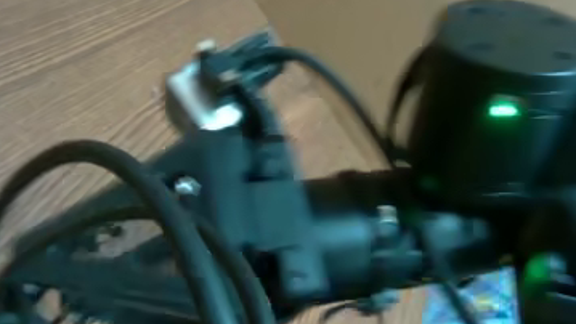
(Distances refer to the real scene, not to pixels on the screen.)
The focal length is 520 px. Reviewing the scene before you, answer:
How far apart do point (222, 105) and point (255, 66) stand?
2.4cm

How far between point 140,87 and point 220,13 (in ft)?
0.819

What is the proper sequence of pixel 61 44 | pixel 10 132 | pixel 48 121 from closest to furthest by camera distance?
1. pixel 10 132
2. pixel 48 121
3. pixel 61 44

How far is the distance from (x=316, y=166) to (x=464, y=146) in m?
0.628

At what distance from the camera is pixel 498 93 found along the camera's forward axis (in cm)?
18.3

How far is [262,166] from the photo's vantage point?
191 millimetres

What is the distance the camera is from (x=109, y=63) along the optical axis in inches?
22.94

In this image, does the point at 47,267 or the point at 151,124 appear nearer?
the point at 47,267

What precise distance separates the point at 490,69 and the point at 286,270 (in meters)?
0.096

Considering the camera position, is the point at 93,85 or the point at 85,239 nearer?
the point at 85,239

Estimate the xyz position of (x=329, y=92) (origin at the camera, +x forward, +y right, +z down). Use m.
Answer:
(0.927, 0.072, -0.120)

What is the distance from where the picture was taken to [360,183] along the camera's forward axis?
0.225 m

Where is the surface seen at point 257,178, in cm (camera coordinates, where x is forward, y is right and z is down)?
(19.2, -1.1, 0.6)

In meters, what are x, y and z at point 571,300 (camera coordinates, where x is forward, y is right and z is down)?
(0.206, 0.113, 0.055)

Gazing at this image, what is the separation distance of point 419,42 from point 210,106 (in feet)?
2.217

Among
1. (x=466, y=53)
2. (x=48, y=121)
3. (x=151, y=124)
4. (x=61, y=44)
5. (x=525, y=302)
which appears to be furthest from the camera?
(x=151, y=124)

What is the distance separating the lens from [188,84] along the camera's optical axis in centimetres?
23.1

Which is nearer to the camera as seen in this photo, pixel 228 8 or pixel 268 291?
pixel 268 291

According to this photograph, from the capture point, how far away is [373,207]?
21.6 cm

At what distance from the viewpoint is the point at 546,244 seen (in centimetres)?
22.2

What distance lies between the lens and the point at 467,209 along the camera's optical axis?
0.220 metres

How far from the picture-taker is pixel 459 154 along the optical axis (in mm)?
203

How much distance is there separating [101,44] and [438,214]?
1.580 feet
